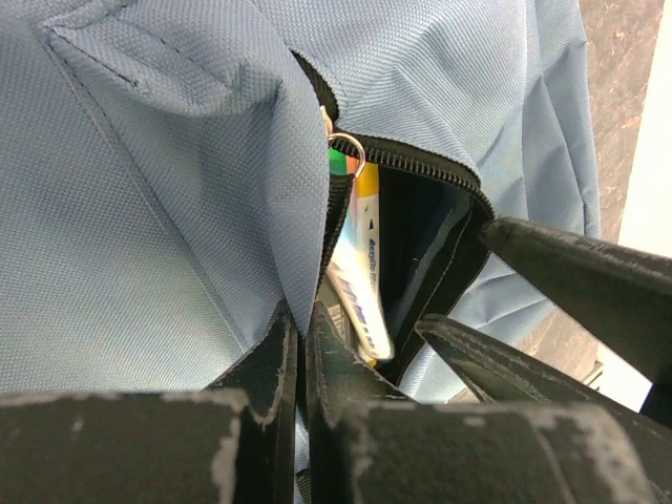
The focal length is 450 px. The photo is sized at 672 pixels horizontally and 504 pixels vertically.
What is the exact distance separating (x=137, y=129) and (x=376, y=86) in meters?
0.080

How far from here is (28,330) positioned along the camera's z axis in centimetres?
13.7

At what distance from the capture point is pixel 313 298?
0.406ft

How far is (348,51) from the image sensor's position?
5.75 inches

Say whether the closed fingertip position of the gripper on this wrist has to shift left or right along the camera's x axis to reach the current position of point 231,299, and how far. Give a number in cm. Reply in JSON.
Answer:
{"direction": "left", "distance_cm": 2.9}

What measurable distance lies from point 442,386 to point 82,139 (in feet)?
0.819

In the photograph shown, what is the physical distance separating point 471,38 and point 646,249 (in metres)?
0.664

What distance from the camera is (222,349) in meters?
0.179

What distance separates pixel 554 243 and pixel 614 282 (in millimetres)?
17

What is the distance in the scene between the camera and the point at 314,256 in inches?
4.72

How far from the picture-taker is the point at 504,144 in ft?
0.831

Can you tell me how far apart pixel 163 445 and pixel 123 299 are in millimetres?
136

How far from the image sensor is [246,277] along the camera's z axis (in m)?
0.162

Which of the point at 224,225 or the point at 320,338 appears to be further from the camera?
the point at 224,225

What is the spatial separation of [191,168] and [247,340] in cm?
7.5

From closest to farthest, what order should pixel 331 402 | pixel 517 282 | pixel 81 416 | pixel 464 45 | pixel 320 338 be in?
pixel 81 416 → pixel 331 402 → pixel 320 338 → pixel 464 45 → pixel 517 282

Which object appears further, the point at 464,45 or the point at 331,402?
the point at 464,45

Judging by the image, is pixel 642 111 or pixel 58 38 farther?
pixel 642 111

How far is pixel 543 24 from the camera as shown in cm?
24.1

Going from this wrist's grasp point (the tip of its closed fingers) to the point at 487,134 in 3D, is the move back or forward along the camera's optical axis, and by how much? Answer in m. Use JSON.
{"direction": "forward", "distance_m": 0.086}

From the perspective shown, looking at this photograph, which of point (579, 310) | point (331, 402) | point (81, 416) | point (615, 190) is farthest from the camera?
point (615, 190)

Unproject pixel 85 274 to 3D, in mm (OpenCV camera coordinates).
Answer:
(-81, 7, 142)

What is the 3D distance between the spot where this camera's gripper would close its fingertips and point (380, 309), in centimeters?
5.9

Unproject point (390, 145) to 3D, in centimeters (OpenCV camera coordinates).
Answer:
(1.7, -3.3, 14.3)

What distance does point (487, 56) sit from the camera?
7.92 inches

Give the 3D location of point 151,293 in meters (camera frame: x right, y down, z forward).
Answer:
(-0.065, 0.015, 0.155)

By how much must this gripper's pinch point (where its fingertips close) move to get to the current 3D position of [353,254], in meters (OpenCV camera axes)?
(0.017, -0.018, 0.021)
